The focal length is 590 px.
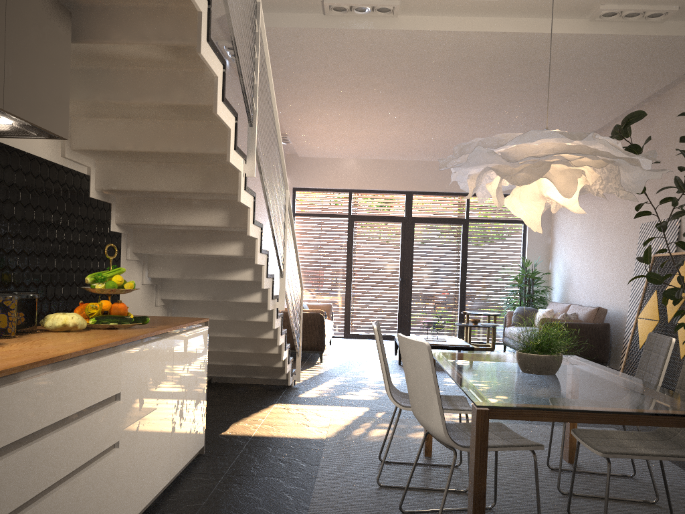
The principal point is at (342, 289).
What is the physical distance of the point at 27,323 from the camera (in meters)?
2.54

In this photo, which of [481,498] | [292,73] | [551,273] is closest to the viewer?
[481,498]

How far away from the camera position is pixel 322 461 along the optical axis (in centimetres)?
378

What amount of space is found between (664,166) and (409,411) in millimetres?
4479

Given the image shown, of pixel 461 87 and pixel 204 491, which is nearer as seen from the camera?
pixel 204 491

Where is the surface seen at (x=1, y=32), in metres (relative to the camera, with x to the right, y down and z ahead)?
(-1.15, -0.87, 2.00)

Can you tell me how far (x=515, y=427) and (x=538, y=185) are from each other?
8.42ft

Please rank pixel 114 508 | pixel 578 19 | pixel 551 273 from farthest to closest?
pixel 551 273 → pixel 578 19 → pixel 114 508

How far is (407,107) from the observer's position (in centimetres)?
768

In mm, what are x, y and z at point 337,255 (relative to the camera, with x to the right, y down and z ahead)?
(-99, -661, 11653)

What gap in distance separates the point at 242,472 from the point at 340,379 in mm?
3433

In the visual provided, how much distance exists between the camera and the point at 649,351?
3.56 meters

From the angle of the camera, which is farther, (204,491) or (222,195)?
(222,195)

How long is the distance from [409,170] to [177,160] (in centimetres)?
847

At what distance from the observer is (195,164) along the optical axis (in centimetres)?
343

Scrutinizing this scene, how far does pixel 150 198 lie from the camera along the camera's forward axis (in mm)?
3738

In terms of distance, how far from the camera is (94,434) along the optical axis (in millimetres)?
2254

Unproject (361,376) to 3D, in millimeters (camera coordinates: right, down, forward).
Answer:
(230, 1049, 7158)

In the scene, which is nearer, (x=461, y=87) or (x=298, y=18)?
(x=298, y=18)

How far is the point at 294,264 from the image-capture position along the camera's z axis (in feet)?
18.4

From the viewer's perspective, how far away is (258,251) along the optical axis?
399 centimetres

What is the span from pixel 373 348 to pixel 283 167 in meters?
5.90

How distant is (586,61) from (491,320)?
6.38 metres
